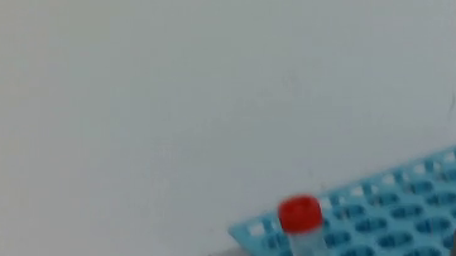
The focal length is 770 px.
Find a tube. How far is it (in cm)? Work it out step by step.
Location: (301, 235)
Edges: (289, 239), (322, 233)
Size in pixels = sqrt((322 - 289)^2 + (239 - 233)^2) = 34 px
Physical size: about 2.4 cm
Distance = focal length * physical size / size in pixels = 770 * 2.4 / 34 = 54.4 cm
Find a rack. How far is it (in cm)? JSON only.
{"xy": [437, 235], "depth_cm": 55.2}
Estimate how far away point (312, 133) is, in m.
0.706
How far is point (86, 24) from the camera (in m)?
0.611
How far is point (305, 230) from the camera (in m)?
0.531
